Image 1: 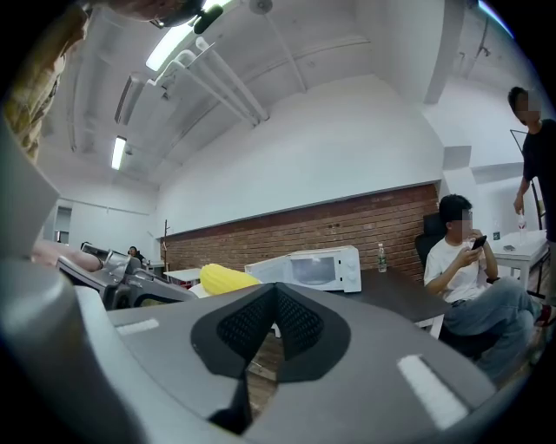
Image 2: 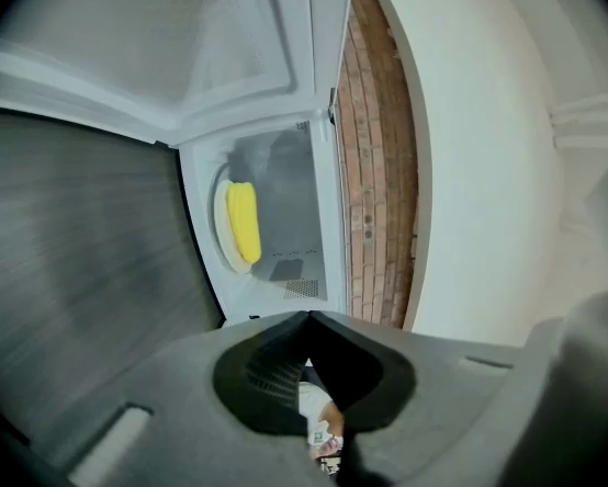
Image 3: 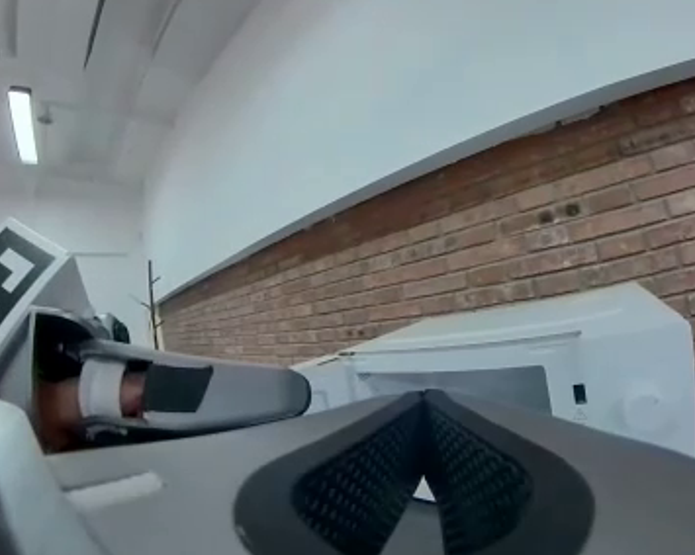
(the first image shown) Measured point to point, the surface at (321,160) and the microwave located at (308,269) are 98 centimeters apart.
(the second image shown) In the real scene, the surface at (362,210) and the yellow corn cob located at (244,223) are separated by 54 centimeters, point to point.
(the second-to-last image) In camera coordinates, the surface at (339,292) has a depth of 26 centimeters.
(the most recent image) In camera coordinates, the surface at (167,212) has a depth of 274 centimeters.
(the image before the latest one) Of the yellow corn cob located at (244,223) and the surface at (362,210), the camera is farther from the surface at (362,210).
